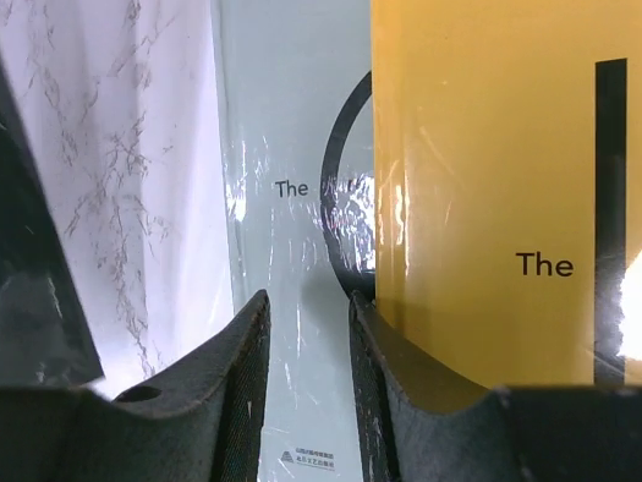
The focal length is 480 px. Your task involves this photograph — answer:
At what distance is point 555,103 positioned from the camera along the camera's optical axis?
4.50 inches

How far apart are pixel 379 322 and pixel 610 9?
0.089 meters

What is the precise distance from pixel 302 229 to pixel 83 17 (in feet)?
0.561

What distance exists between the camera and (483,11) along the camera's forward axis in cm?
11.9

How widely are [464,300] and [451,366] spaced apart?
0.019 metres

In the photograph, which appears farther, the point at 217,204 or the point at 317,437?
the point at 217,204

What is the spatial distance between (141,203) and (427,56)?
0.502ft

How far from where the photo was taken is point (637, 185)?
10.9 centimetres

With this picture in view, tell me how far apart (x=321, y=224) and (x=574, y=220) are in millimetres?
76

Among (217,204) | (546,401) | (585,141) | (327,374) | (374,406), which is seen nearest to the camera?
(546,401)

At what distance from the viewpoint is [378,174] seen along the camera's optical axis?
0.141 m

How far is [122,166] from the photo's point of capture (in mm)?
229

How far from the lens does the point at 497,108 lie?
120 mm

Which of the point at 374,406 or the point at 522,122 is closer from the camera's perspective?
the point at 374,406

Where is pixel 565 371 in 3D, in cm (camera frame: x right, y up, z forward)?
(6.0, -3.2, 11.8)

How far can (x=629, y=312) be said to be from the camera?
0.111 meters

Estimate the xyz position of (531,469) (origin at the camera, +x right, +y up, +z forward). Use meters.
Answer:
(0.015, -0.016, 0.034)

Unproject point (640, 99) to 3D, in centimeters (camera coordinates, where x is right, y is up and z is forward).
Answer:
(7.2, 3.2, 10.7)

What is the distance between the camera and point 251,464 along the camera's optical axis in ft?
0.339

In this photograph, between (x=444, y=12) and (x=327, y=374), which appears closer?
(x=444, y=12)

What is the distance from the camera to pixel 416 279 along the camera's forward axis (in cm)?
13.4

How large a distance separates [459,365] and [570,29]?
0.088 meters

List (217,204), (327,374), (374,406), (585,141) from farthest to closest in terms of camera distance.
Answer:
1. (217,204)
2. (327,374)
3. (585,141)
4. (374,406)
